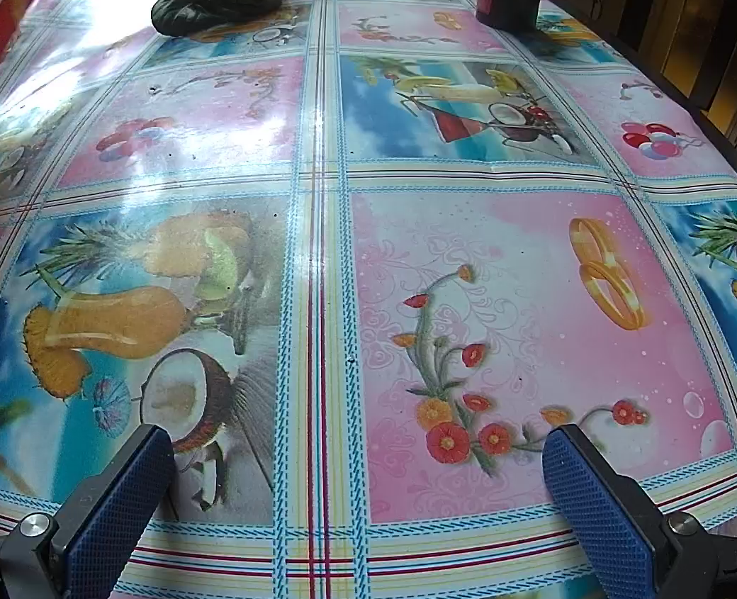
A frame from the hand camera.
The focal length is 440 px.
**Question:** If you measured from the camera, would the spot at pixel <64, 24> or the spot at pixel <440, 357> be closer? Tell me briefly.
**Answer:** Closer: the spot at pixel <440, 357>

**Question:** Give me the range from the camera to the spot at pixel <281, 483>. Tell me briefly.
**Answer:** The depth is 10.6 cm.

**Question:** the spot at pixel <405, 178> or the spot at pixel <604, 310> nearer to camera
Tell me briefly.
**Answer:** Closer: the spot at pixel <604, 310>

**Question:** Distance of the spot at pixel <193, 567> from the lens? Tell me briefly.
**Answer:** It's about 9.0 cm away.

**Question:** Where along the depth axis is the spot at pixel <581, 534>, counting from the camera? Tell me briefly.
**Answer:** About 8.4 cm.

**Question:** I want to know how far the spot at pixel <193, 567> is from the spot at pixel <405, 178>. Tell me briefly.
**Answer:** 16.0 cm or so.

**Question:** Work out how far the spot at pixel <64, 24> is from the spot at pixel <604, 310>. Tell me briefly.
**Answer:** I get 51.5 cm.

